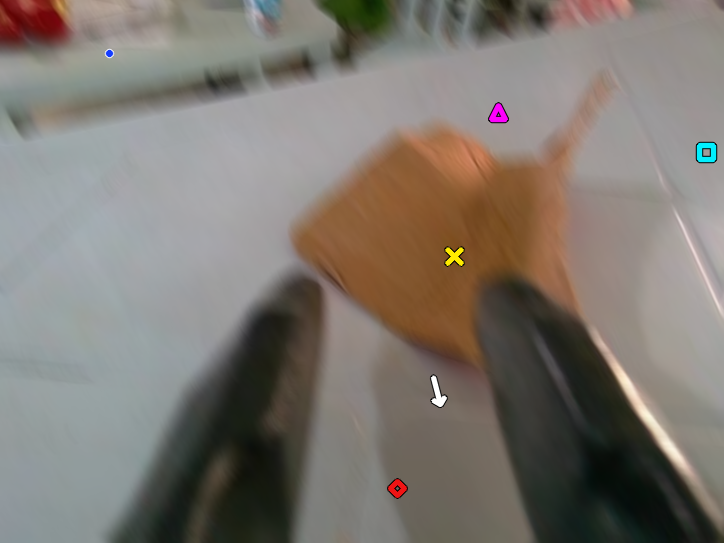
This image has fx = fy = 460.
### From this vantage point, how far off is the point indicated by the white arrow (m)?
0.120 m

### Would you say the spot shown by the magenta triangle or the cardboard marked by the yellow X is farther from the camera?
the spot shown by the magenta triangle

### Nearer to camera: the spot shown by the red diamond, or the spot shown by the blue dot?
the spot shown by the red diamond

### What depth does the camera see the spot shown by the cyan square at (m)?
0.247 m

